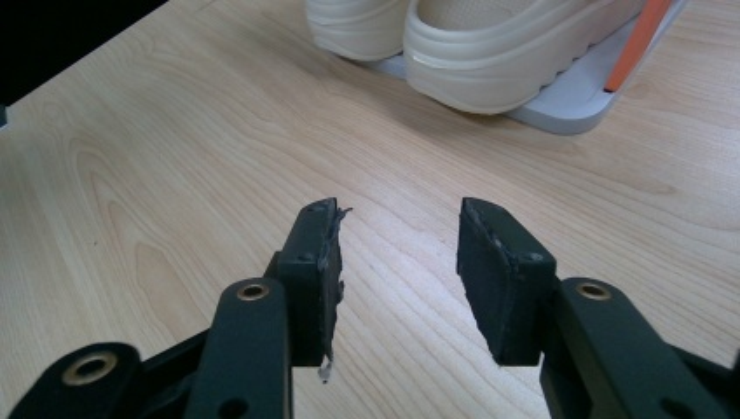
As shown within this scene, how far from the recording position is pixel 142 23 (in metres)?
0.455

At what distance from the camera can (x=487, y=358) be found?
0.170m

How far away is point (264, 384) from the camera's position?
2.00 inches

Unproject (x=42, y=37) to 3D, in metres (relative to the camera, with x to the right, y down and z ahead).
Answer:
(-0.386, -0.203, 0.446)

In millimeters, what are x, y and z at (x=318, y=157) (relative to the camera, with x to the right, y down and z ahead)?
(-35, -35, 263)

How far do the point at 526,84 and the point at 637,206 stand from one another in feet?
0.284

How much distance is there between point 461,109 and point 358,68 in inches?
4.62

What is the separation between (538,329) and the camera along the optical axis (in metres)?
0.075

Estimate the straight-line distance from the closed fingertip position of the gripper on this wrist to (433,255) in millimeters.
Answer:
96

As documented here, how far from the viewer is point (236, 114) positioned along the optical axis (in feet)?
1.024

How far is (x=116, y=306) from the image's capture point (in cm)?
23.7

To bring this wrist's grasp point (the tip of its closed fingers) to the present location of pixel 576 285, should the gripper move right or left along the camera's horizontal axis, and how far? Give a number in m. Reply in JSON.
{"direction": "right", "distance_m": 0.030}

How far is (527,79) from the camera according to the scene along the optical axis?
21.1 cm

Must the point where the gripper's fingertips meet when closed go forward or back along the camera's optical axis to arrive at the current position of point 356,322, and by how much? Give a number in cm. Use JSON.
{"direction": "forward", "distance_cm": 8.1}

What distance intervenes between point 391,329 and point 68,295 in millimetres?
220

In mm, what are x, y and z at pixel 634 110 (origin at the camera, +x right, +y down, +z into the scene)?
(156, -58, 221)

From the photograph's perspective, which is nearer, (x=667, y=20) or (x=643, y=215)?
(x=643, y=215)

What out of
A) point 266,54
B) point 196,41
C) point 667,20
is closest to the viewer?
point 667,20

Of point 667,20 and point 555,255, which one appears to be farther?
point 667,20

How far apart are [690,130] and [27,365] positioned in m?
0.408

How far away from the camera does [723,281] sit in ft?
0.537

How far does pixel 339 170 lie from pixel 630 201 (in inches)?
6.54

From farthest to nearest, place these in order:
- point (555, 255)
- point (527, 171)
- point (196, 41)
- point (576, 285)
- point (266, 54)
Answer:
point (196, 41) → point (266, 54) → point (527, 171) → point (555, 255) → point (576, 285)

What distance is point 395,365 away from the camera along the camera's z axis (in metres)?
0.178

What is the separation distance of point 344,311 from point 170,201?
164 millimetres

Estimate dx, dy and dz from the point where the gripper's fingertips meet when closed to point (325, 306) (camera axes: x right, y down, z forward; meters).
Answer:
(-0.018, 0.013, -0.035)

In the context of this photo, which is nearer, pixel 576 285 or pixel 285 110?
pixel 576 285
